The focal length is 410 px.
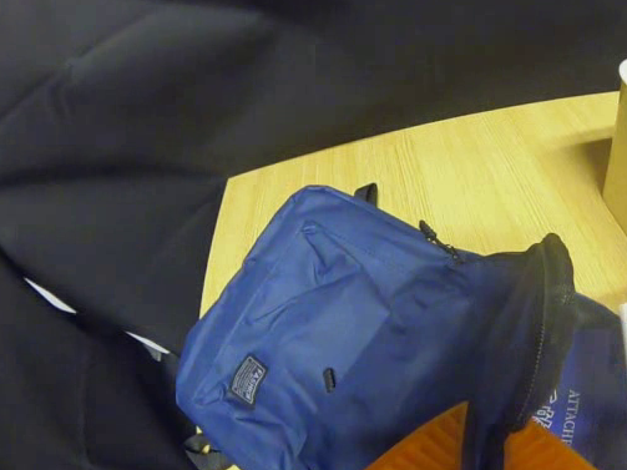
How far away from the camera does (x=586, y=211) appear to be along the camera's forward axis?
0.387 metres

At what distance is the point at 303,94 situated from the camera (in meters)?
0.506

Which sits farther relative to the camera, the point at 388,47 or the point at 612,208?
the point at 388,47

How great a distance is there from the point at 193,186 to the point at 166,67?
0.253m

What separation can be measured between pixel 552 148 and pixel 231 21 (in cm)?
46.2

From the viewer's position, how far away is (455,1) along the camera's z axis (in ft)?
1.200

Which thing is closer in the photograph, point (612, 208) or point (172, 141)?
point (612, 208)

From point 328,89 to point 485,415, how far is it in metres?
0.485

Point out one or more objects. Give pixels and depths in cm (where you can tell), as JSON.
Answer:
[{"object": "wooden counter", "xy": [475, 172], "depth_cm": 49.4}, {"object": "blue schoolbag", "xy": [338, 334]}]

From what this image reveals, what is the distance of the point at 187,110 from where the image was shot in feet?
1.655

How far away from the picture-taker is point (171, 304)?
78.2 cm

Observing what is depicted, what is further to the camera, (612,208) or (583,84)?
(583,84)

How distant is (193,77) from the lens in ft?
1.499

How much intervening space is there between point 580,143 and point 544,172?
87 millimetres

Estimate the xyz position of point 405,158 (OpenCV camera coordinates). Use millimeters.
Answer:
(129, -126, 559)

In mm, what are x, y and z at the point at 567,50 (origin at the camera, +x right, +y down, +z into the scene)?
(318, -301, 411)

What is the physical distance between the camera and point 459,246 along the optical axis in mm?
431

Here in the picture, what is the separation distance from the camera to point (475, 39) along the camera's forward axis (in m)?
0.415
